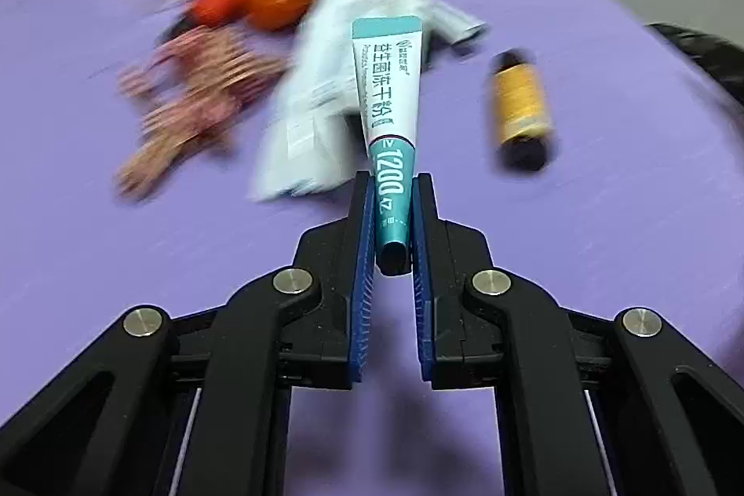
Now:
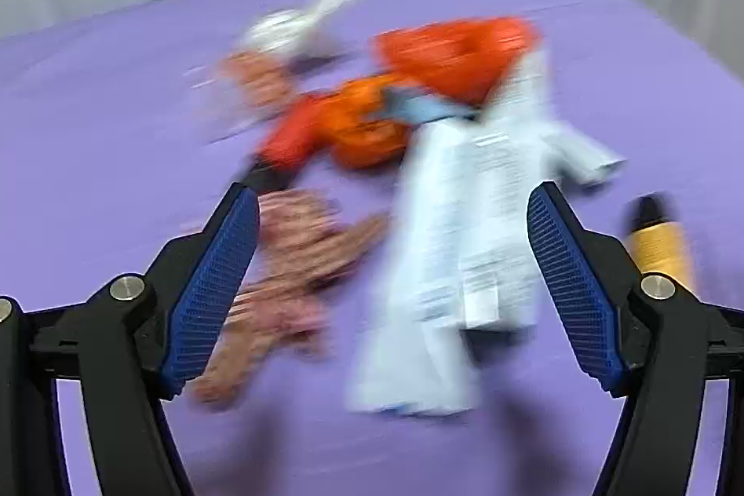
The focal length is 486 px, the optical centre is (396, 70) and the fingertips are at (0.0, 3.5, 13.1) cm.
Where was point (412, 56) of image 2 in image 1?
out of view
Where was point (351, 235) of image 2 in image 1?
[260, 59]
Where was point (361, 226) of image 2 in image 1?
[268, 56]
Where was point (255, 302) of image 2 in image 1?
[174, 110]
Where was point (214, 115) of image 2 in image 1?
out of view
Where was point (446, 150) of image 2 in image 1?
[340, 7]
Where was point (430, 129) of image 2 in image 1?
out of view
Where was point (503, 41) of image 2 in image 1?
out of view
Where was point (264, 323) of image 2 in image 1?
[180, 125]
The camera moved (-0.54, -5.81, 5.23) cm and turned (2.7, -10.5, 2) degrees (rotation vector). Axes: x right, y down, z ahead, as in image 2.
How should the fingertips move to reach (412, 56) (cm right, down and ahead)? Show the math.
Same point in image 1: out of view, so can't triangulate
Estimated depth ~ 26.3 cm
Right of the camera = (x - centre x) * depth / focal length = (412 - 396) * 26.3 / 486 = 0.9 cm
Down from the camera = (y - centre y) * depth / focal length = (56 - 70) * 26.3 / 486 = -0.8 cm
Offset = (right, down, depth) - fingertips = (0.9, -0.8, 26.3) - (0.0, 3.5, 13.1) = (0.9, -4.3, 13.2) cm
Between the fingers? no
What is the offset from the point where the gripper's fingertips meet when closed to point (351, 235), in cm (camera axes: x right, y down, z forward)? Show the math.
Same point in image 1: (260, 59)
Lens distortion: small
Without the rotation = (260, 59) rotated by (-2.7, 10.5, -2) degrees = (352, 85)
Shift in y = 85 - 235 = -150 px
Pixels from centre = 85 - 70 = 15 px
Depth = (focal length * move down - pixels from centre * move ahead) / shift = (486 * (-5.81) - 15 * 5.23) / (-150) = (-2823.66 - 78.45) / (-150) = -2902.11 / (-150) = 19.3 cm
Right of the camera ~ -1.9 cm
Down from the camera ~ 6.8 cm
Offset = (right, down, depth) - fingertips = (-1.9, 6.8, 19.3) - (0.0, 3.5, 13.1) = (-1.9, 3.3, 6.2) cm
Between the fingers? no
